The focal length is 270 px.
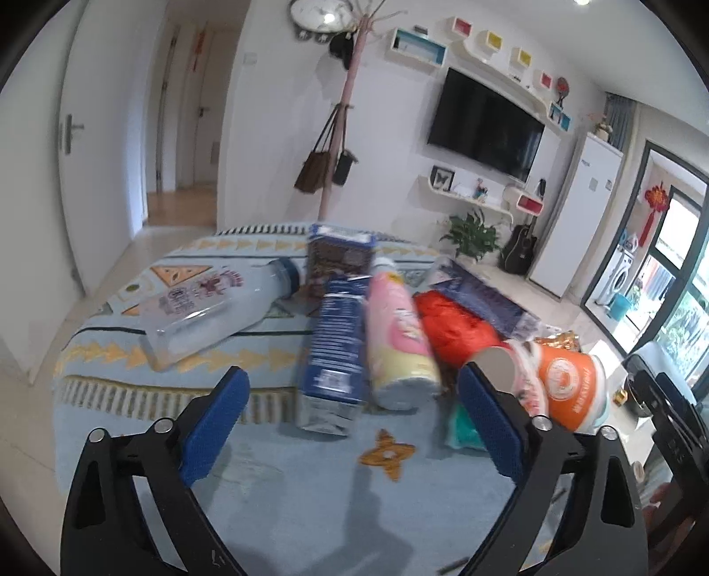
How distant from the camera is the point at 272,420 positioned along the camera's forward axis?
6.89 inches

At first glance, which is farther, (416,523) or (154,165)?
(154,165)

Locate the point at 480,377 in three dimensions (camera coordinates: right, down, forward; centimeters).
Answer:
(4.9, 3.3, 9.5)

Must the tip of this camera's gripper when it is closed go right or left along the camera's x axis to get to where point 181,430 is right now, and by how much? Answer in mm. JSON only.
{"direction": "left", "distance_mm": 52}

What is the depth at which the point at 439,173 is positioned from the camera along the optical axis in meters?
1.788

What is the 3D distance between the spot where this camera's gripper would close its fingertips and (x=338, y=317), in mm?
65

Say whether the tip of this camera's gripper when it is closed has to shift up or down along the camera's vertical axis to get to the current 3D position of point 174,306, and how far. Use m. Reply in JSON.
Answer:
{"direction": "up", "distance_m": 0.025}

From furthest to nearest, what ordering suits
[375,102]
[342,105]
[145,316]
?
1. [375,102]
2. [342,105]
3. [145,316]

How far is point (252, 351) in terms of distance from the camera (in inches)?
8.64

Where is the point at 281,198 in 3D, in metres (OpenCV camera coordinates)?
(-0.486, -0.636, 1.696)

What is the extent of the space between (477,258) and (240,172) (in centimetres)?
183.1

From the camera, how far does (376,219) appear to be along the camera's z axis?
6.347ft

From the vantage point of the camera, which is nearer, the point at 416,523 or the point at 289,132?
the point at 416,523

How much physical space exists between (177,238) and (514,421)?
2175 millimetres

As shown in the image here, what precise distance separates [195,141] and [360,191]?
220.8cm

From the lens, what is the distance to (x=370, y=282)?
0.807ft

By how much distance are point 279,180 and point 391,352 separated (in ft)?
5.590

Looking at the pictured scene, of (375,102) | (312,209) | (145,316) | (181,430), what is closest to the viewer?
(181,430)

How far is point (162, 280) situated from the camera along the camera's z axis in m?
0.257

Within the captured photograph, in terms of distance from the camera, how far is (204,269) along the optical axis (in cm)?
29.0

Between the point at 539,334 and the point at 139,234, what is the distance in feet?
8.008

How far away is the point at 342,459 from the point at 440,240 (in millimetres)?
2196

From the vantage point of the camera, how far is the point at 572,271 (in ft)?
6.758

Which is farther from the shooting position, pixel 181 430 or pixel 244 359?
pixel 244 359

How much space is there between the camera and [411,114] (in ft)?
4.916

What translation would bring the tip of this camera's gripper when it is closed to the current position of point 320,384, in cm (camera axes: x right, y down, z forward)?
(-1.9, 1.7, 1.9)

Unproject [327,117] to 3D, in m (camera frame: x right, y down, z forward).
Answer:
(-0.167, -1.096, 1.433)
